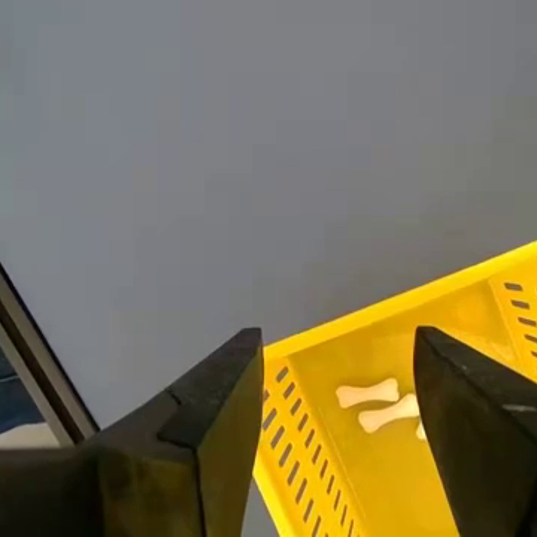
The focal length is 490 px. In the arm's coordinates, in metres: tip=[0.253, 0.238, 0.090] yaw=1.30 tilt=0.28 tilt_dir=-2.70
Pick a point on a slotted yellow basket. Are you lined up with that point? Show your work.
Slotted yellow basket: at (524, 321)
Spot straight below the gripper: (356, 315)
Error right in the picture: about 0.060 m
Error up in the picture: about -0.011 m
Picture right, in the arm's axes = (cos(yaw), sin(yaw)) = (cos(1.30), sin(1.30)) = (0.267, 0.964)
Picture up, in the arm's axes = (-sin(yaw), cos(yaw)) = (-0.964, 0.267)
Move = error right * picture right + error up * picture up = 0.060 * (0.267, 0.964) + (-0.011) * (-0.964, 0.267) = (0.027, 0.055) m
Goal = tip + move = (0.253, 0.238) + (0.027, 0.055) = (0.280, 0.293) m
Distance to move = sqrt(0.027^2 + 0.055^2) = 0.061 m
Lined up (within 0.02 m)? 0.061 >= 0.02, so no
